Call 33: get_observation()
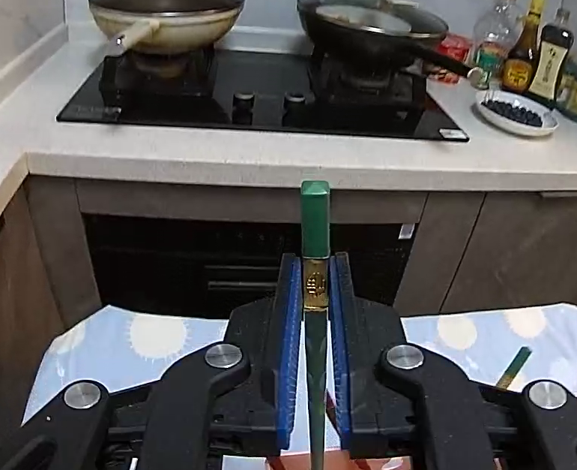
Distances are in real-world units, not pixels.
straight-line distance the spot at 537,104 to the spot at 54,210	40.7 inches
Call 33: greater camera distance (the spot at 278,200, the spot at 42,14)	The spot at 42,14
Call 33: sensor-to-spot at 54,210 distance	28.0 inches
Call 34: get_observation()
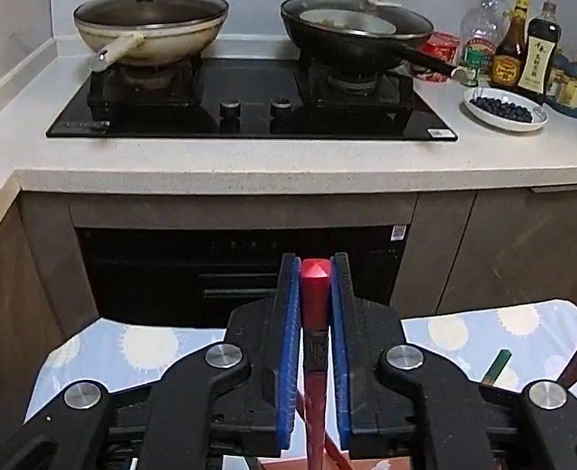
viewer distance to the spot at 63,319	34.0 inches
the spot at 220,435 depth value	2.8 inches
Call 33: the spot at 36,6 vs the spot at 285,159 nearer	The spot at 285,159
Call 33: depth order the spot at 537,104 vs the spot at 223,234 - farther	The spot at 537,104
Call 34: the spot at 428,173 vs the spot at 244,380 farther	The spot at 428,173
